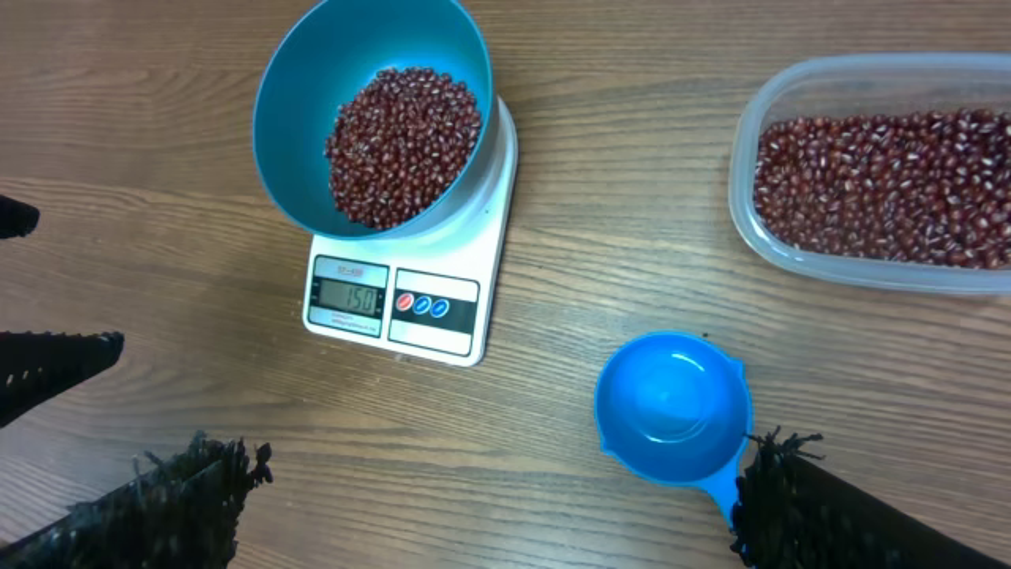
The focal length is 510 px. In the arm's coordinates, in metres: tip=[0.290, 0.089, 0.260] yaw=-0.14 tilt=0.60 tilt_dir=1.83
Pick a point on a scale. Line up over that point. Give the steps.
Scale: pixel (402, 290)
Spot straight below the gripper: (599, 384)
Error right in the picture ≈ -0.147 m
Error up in the picture ≈ 0.063 m
Picture right, in the arm's axes = (cos(yaw), sin(yaw)) = (cos(-0.14), sin(-0.14)) = (0.990, -0.140)
Picture up, in the arm's axes = (-sin(yaw), cos(yaw)) = (0.140, 0.990)
Move = error right * picture right + error up * picture up = -0.147 * (0.990, -0.140) + 0.063 * (0.140, 0.990) = (-0.137, 0.083) m
Goal = tip + move = (0.290, 0.089) + (-0.137, 0.083) = (0.153, 0.172) m
Length of the move = sqrt((-0.137)^2 + 0.083^2) = 0.160 m
Lined up already (within 0.02 m)? 0.160 >= 0.02, so no
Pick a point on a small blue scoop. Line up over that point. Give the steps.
Small blue scoop: pixel (672, 388)
Spot straight below the gripper: (599, 384)
Error right in the picture ≈ 0.043 m
Error up in the picture ≈ -0.003 m
Picture right, in the arm's axes = (cos(yaw), sin(yaw)) = (cos(-0.14), sin(-0.14)) = (0.990, -0.140)
Picture up, in the arm's axes = (-sin(yaw), cos(yaw)) = (0.140, 0.990)
Move = error right * picture right + error up * picture up = 0.043 * (0.990, -0.140) + (-0.003) * (0.140, 0.990) = (0.042, -0.009) m
Goal = tip + move = (0.290, 0.089) + (0.042, -0.009) = (0.332, 0.080) m
Length of the move = sqrt(0.042^2 + (-0.009)^2) = 0.043 m
Lined up already (within 0.02 m)? 0.043 >= 0.02, so no
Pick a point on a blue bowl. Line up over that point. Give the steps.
Blue bowl: pixel (356, 38)
Spot straight below the gripper: (599, 384)
Error right in the picture ≈ -0.161 m
Error up in the picture ≈ 0.236 m
Picture right, in the arm's axes = (cos(yaw), sin(yaw)) = (cos(-0.14), sin(-0.14)) = (0.990, -0.140)
Picture up, in the arm's axes = (-sin(yaw), cos(yaw)) = (0.140, 0.990)
Move = error right * picture right + error up * picture up = -0.161 * (0.990, -0.140) + 0.236 * (0.140, 0.990) = (-0.126, 0.256) m
Goal = tip + move = (0.290, 0.089) + (-0.126, 0.256) = (0.164, 0.345) m
Length of the move = sqrt((-0.126)^2 + 0.256^2) = 0.285 m
Lined up already (within 0.02 m)? 0.285 >= 0.02, so no
